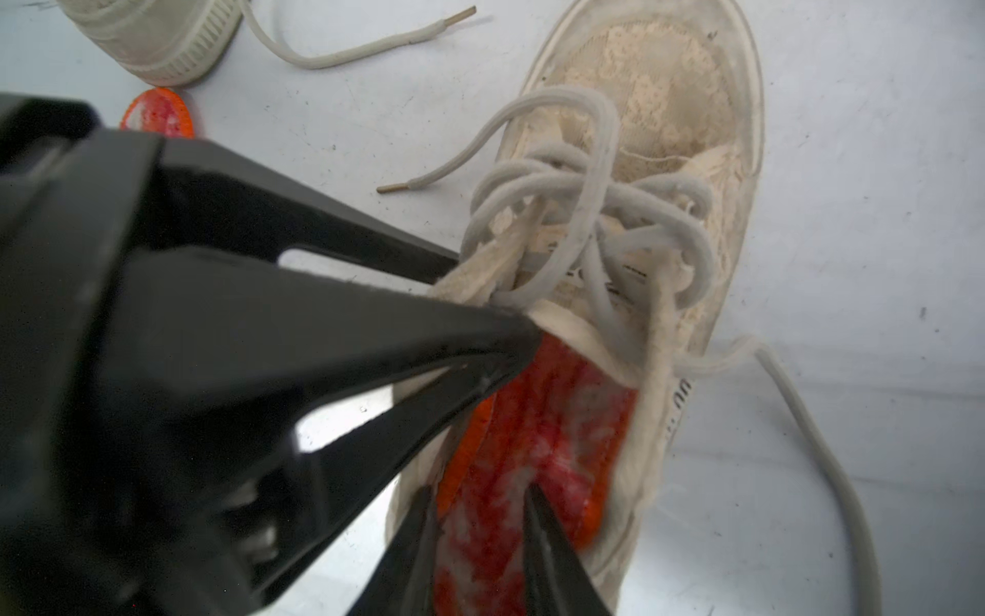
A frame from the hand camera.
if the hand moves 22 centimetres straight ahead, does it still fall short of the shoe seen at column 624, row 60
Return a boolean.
False
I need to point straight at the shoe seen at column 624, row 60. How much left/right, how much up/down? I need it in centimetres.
5.3 centimetres to the right, 10.7 centimetres up
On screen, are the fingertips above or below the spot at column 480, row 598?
Above
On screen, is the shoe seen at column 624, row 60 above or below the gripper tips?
Above
